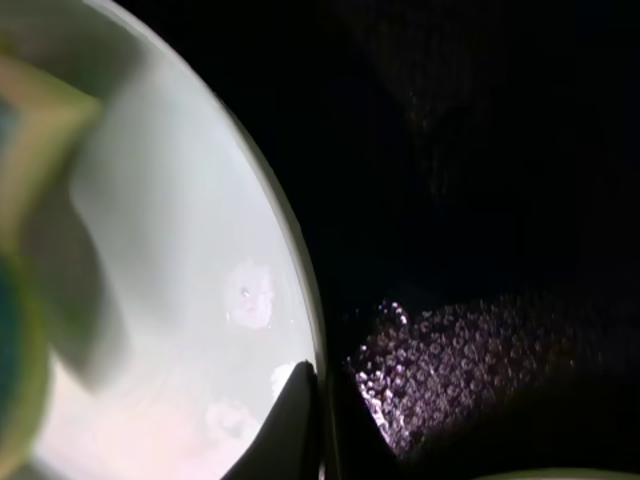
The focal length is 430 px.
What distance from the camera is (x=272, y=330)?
119mm

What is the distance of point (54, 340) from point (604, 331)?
166 mm

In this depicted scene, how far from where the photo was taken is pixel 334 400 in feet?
0.239

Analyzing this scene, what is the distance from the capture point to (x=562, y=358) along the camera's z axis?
11.2 centimetres

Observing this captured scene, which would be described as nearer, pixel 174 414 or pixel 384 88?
pixel 384 88

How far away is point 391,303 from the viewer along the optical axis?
0.393 feet

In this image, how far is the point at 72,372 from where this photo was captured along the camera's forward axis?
5.72 inches

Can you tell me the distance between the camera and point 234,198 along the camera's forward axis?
0.392 ft

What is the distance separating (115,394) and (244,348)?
0.053 metres

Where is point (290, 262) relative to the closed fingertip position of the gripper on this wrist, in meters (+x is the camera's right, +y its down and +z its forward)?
(-0.007, -0.029, 0.021)

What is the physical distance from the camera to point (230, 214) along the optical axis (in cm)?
12.1

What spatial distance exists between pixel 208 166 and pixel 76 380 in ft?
0.293

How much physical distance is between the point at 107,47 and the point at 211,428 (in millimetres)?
114

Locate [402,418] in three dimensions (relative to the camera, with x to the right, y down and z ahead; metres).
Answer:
(0.024, 0.052, 0.127)

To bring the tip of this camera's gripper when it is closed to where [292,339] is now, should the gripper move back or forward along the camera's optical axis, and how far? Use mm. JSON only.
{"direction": "forward", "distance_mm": 22}

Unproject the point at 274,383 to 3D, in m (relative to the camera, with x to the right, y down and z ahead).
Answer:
(-0.013, 0.040, 0.122)

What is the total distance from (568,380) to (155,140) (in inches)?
5.11

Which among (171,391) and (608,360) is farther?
(171,391)

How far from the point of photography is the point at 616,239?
0.336 ft

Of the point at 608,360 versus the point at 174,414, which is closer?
the point at 608,360

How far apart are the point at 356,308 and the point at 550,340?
0.166 ft

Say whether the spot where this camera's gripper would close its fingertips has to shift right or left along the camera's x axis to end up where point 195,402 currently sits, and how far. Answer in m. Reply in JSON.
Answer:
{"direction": "left", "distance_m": 0.037}

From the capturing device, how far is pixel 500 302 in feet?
0.368

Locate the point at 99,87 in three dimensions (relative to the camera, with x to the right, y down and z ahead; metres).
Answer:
(-0.063, -0.044, 0.122)

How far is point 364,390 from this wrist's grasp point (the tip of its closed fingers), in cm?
3.7
